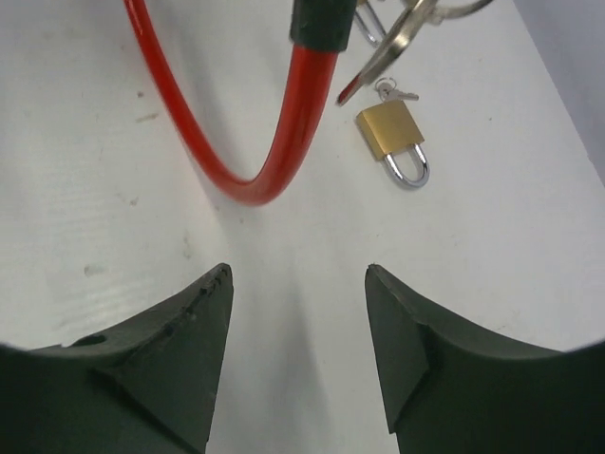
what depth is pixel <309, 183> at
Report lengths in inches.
10.2 inches
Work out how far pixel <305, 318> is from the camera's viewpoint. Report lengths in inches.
9.0 inches
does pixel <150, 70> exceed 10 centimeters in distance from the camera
Yep
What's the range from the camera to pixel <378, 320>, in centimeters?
12.5 centimeters
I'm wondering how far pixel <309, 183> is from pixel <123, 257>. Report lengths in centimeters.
12.7 centimeters
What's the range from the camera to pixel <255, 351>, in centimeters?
20.9 centimeters
